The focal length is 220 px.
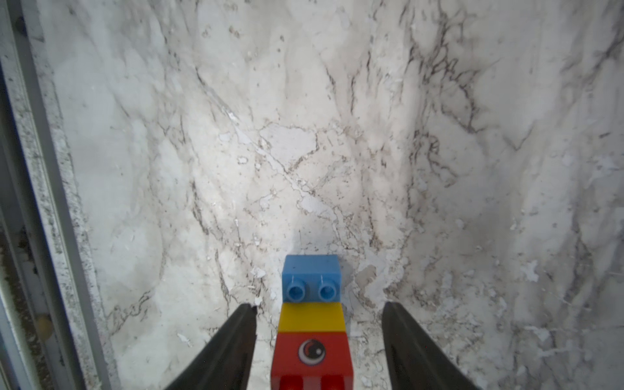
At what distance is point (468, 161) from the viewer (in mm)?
124

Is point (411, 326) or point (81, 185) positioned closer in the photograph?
point (411, 326)

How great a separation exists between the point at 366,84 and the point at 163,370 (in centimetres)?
21.3

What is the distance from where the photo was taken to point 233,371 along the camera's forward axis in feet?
0.228

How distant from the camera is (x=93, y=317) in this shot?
6.34 inches

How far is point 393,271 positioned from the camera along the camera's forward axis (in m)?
0.137

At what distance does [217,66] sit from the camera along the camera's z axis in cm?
11.2

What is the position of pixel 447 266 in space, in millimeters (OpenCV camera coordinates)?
(84, 42, 137)

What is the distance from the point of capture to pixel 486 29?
0.365 ft

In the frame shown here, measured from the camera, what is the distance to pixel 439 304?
142 millimetres

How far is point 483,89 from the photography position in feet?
0.383

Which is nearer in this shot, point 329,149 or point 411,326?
point 411,326

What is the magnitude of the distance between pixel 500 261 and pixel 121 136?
0.765ft

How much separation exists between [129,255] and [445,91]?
0.661 ft

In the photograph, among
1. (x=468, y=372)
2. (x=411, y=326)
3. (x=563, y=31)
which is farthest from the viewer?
(x=468, y=372)

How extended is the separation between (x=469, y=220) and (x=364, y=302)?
7.9 cm

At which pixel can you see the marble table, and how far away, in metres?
(304,152), 0.122 metres

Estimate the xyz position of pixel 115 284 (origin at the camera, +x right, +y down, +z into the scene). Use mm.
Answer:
(-123, 52, 135)
